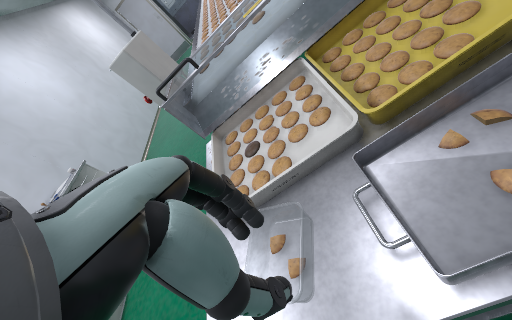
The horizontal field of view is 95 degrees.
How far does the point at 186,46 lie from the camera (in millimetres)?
7896

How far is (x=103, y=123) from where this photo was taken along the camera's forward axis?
4.08 meters

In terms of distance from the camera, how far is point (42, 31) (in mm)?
4228

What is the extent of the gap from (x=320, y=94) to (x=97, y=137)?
4164 millimetres

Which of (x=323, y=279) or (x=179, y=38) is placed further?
(x=179, y=38)

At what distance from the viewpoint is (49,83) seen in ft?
12.11

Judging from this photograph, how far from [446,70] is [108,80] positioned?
5810mm

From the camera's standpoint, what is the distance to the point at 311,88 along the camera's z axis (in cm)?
73.6

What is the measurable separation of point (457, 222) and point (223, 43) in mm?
696

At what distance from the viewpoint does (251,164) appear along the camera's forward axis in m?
0.72

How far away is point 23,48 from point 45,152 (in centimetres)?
202.8

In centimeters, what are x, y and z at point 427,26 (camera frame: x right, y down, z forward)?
(41.8, -32.6, 57.1)

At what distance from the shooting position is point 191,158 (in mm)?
3023

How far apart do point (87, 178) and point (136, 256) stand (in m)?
3.17

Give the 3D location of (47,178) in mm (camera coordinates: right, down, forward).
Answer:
(-2543, 226, 2857)

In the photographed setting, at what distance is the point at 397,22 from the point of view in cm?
63.8

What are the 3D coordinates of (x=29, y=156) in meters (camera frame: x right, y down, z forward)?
(-2.750, -0.042, 2.844)

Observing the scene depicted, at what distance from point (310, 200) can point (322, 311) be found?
0.697 ft

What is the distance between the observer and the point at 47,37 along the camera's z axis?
4.24 m

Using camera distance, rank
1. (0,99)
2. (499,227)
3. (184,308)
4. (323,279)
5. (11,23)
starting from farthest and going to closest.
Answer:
(11,23), (0,99), (184,308), (323,279), (499,227)

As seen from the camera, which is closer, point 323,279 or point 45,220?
point 45,220

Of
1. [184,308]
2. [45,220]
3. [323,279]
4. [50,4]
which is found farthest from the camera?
[50,4]
